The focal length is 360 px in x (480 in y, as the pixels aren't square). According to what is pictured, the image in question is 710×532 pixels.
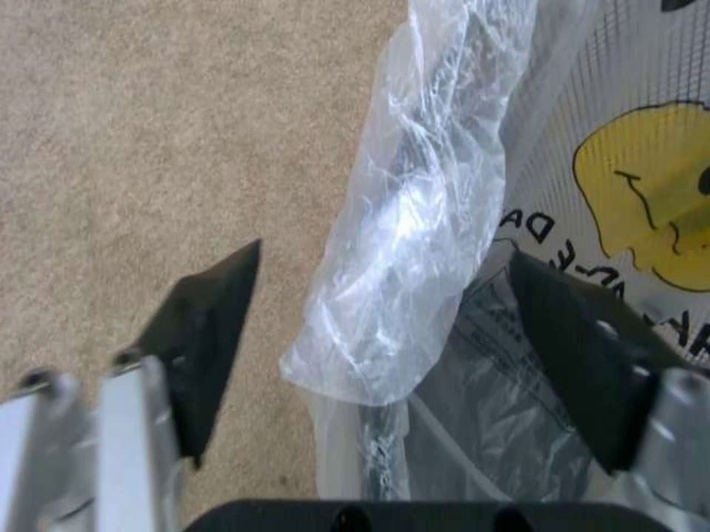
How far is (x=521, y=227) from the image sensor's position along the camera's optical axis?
9.56 inches

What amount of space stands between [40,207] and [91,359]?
13.2 centimetres

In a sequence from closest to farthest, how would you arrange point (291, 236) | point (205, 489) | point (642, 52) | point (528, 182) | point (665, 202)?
1. point (642, 52)
2. point (665, 202)
3. point (528, 182)
4. point (205, 489)
5. point (291, 236)

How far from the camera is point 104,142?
363 millimetres

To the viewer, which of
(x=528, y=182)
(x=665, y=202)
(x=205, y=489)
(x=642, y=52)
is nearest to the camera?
(x=642, y=52)

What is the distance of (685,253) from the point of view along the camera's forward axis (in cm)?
18.6

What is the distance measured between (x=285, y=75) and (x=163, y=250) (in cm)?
18.4

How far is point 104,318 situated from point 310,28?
303 mm

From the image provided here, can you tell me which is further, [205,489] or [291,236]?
[291,236]

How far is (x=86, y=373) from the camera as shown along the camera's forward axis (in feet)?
1.029

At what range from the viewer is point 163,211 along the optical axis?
1.144ft

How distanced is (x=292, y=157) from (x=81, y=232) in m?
0.208

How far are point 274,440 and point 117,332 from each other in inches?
6.29

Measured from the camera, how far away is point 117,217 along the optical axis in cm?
34.6

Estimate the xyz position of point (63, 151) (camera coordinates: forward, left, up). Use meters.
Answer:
(0.361, 0.295, 0.090)

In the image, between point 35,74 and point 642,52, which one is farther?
point 35,74

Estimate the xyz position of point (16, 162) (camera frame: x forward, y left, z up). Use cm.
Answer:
(35.8, 33.9, 8.1)

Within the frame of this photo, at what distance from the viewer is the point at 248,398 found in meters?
0.315

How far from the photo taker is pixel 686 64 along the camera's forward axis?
0.155 meters

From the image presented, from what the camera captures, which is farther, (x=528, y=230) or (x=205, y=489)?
(x=205, y=489)

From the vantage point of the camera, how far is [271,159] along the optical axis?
0.364 meters

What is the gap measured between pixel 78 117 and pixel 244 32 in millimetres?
183

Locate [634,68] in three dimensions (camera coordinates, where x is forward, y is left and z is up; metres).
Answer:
(0.166, -0.128, 0.070)
